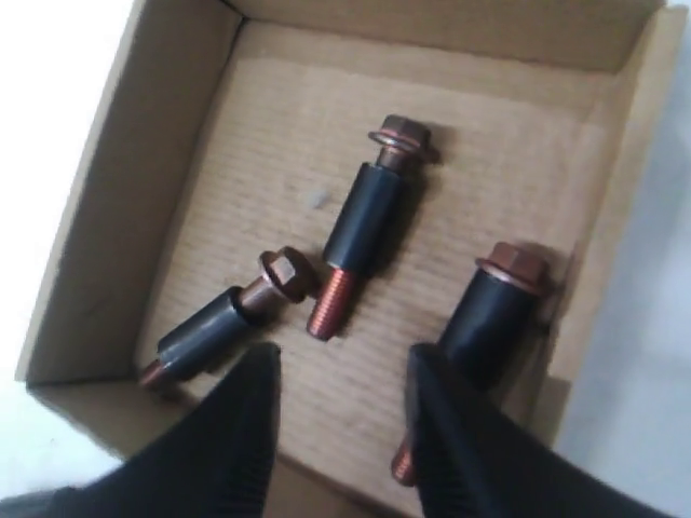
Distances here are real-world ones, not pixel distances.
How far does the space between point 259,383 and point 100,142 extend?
0.119 meters

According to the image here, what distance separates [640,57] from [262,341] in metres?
0.139

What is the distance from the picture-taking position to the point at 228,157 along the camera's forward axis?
0.664 feet

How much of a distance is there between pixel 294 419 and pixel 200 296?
58 millimetres

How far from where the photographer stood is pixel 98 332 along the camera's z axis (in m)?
0.190

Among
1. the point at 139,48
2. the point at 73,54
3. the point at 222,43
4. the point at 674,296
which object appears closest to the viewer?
the point at 674,296

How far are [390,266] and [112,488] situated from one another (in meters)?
0.117

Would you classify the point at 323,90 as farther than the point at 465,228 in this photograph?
Yes

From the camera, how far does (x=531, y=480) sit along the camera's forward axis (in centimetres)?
6.8

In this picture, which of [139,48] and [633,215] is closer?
[633,215]

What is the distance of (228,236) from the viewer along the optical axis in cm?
19.8

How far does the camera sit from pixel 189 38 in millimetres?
191

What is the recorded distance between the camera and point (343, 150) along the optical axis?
0.605 ft

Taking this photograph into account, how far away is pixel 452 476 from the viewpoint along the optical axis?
8.2 cm

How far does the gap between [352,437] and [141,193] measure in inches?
4.41

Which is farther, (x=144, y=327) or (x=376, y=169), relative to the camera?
(x=144, y=327)

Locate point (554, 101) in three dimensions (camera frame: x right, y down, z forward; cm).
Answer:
(6.3, -4.0, 15.9)

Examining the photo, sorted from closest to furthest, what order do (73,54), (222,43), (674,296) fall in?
(674,296), (222,43), (73,54)

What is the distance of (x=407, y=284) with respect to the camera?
6.62 inches

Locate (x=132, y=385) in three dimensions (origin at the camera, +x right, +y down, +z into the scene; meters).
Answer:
(-0.079, 0.056, 0.197)

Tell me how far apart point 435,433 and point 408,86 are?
120 mm

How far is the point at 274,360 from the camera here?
0.107 meters

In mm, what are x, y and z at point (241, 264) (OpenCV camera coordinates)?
(-38, 11, 194)
